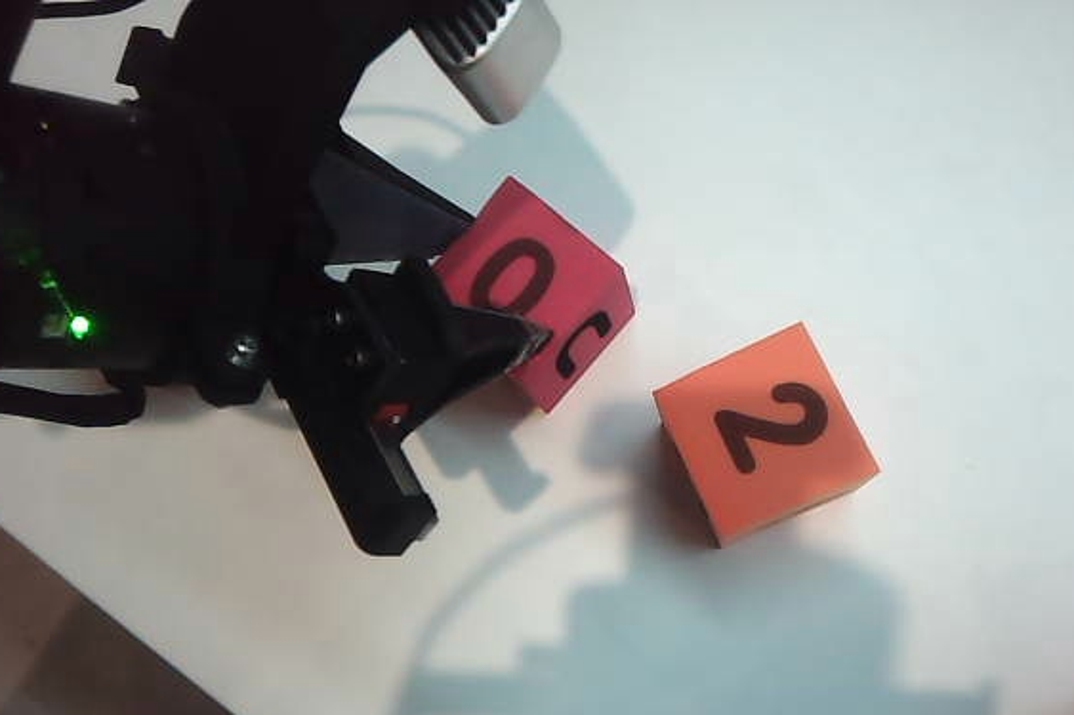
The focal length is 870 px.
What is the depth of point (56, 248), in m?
0.161
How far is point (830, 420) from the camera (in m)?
0.258
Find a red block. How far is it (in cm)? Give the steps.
Position in the image: (521, 262)
Edges: (464, 237), (600, 354)
Span in pixels = √((600 − 464)² + (354 − 237)²) = 179 px
True span ≈ 6.4 cm
Distance from the camera = focal length × true span ÷ span in pixels = 870 × 6.4 ÷ 179 = 31.1 cm
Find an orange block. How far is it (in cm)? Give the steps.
Position in the image: (764, 429)
Edges: (728, 355), (801, 510)
Span in pixels = √((801 − 728)² + (510 − 355)²) = 171 px
True span ≈ 5.2 cm
Distance from the camera = focal length × true span ÷ span in pixels = 870 × 5.2 ÷ 171 = 26.5 cm
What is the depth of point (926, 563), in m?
0.295
